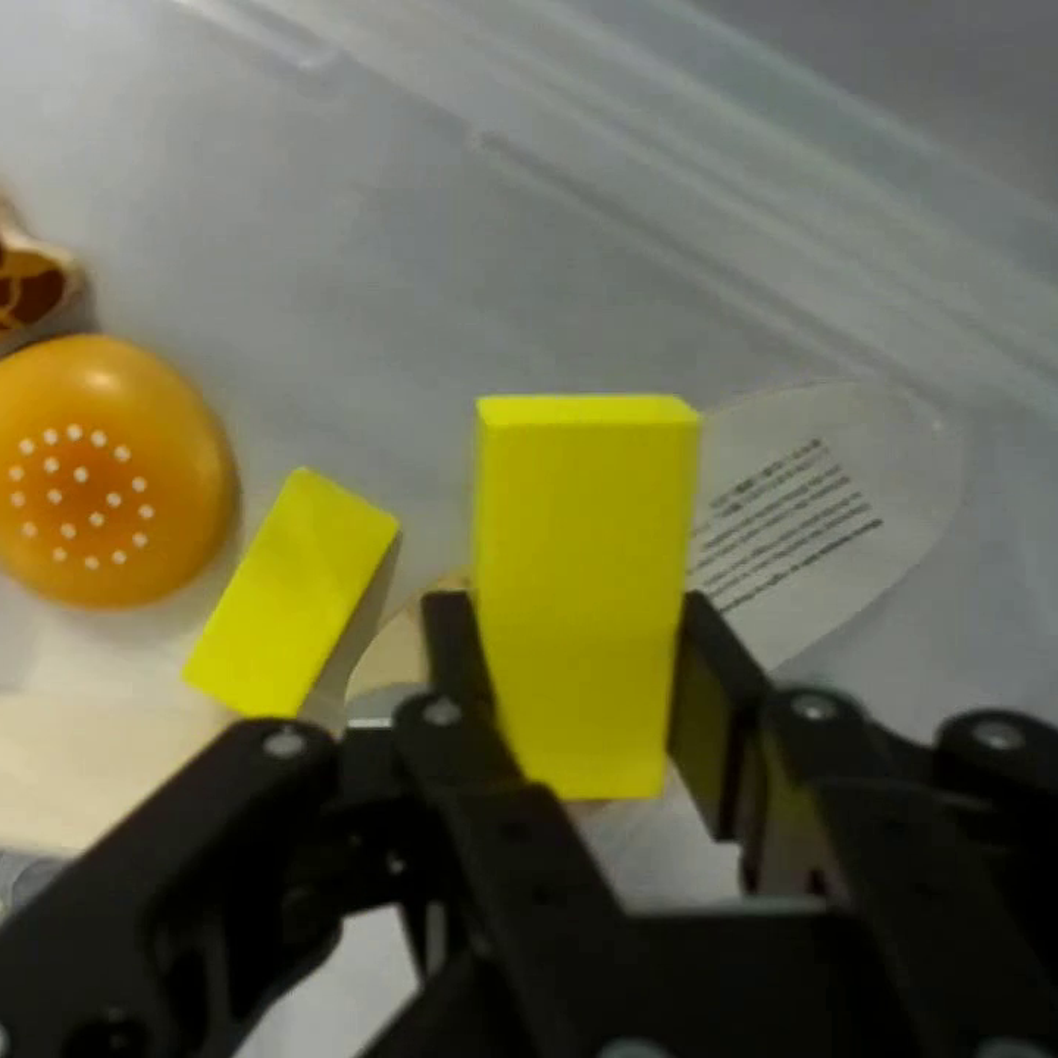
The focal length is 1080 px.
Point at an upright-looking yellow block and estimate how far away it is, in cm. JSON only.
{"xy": [585, 457], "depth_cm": 15.0}
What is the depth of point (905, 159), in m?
0.213
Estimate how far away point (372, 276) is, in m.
0.246
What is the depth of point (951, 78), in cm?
20.7
